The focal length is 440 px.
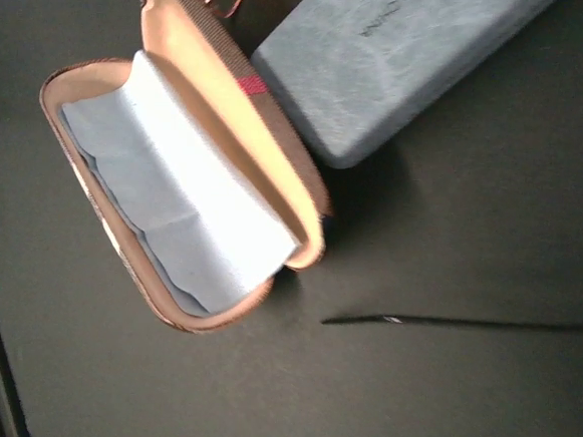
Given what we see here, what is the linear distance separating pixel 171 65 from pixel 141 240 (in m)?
0.099

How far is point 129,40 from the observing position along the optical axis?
10.58 inches

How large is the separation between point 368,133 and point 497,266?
0.079m

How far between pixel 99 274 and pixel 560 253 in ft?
0.803

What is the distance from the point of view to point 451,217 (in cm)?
19.0

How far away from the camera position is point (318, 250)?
0.577 ft

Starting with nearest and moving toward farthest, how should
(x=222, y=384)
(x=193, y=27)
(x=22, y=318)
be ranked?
(x=193, y=27)
(x=222, y=384)
(x=22, y=318)

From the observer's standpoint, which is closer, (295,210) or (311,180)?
(311,180)

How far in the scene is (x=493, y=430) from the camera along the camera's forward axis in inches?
6.97

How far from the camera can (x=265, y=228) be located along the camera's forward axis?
204mm

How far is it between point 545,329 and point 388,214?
0.082 meters

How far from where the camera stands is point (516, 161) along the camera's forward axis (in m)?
0.181

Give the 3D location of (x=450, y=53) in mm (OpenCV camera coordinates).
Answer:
(60, -63, 163)

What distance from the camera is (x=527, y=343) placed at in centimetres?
17.4

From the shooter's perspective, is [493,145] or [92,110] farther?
[92,110]

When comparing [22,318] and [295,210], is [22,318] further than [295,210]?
Yes

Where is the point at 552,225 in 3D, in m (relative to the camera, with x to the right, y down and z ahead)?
(0.109, 0.003, 0.174)

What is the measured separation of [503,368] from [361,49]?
0.478 ft

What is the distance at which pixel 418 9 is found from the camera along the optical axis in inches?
6.59

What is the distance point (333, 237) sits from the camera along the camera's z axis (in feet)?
0.691

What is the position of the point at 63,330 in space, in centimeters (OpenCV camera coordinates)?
(-14.0, 6.9, 27.4)

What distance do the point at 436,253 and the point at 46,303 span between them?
0.787 ft

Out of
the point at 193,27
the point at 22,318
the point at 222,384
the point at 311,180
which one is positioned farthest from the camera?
the point at 22,318
